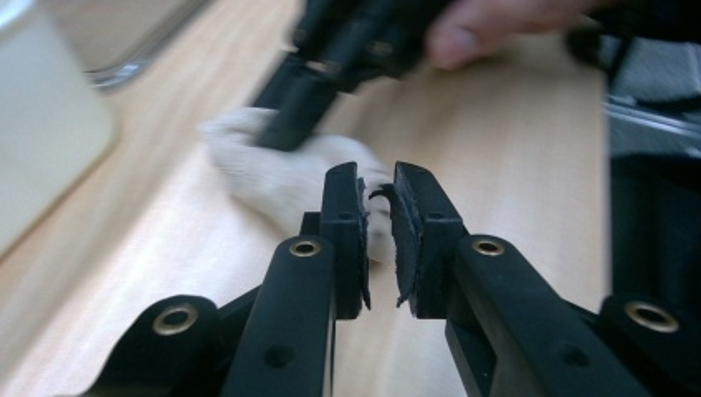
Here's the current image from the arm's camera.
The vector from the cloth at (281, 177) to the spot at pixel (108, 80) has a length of 151mm.
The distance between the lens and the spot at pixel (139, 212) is 174mm.
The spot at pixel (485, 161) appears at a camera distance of 190mm.
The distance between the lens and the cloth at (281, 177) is 150mm.
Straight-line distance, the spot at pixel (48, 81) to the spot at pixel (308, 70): 110mm.
